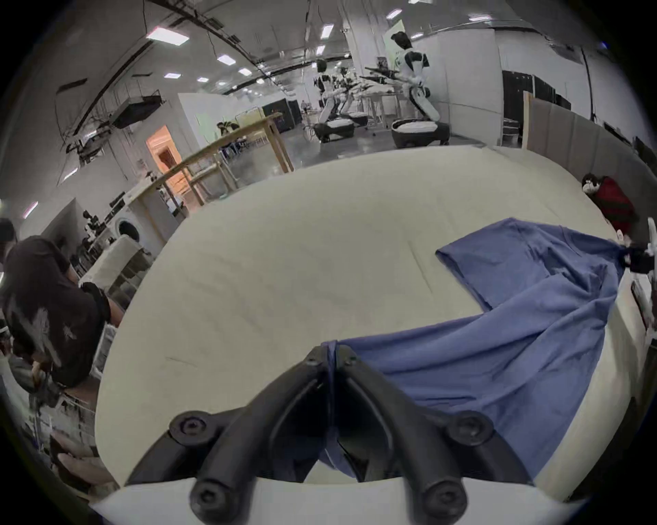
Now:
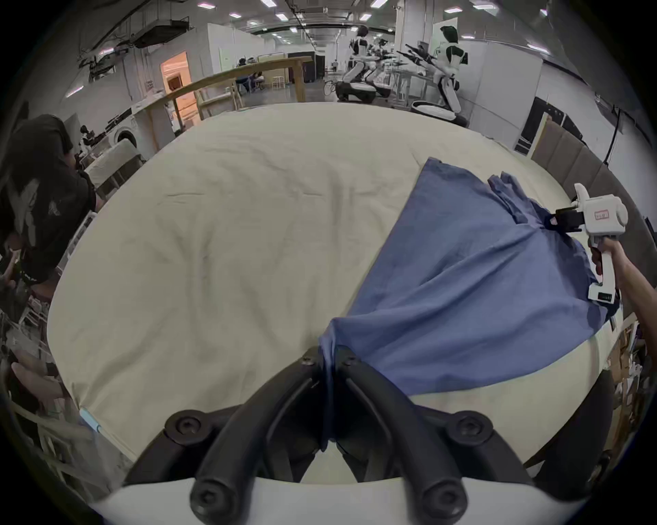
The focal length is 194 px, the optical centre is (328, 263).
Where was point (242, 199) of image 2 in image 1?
[234, 373]
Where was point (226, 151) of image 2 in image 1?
[210, 283]
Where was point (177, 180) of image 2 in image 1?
[173, 325]
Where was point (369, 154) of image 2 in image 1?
[352, 270]
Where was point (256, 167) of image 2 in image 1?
[239, 319]
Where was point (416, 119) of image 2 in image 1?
[400, 162]
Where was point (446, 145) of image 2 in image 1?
[439, 198]
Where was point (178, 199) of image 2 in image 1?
[180, 357]
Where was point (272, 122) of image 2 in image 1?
[250, 222]
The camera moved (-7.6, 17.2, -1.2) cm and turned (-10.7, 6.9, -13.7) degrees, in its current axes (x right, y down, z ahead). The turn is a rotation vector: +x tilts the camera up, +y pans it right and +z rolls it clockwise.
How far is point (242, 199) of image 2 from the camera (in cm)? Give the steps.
In image 1: (234, 373)
Lens distortion: too large to triangulate
Depth by eye ≈ 25.5 cm
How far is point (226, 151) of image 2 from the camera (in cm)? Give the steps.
In image 1: (210, 283)
Lens distortion: too large to triangulate
Depth by eye ≈ 37.7 cm
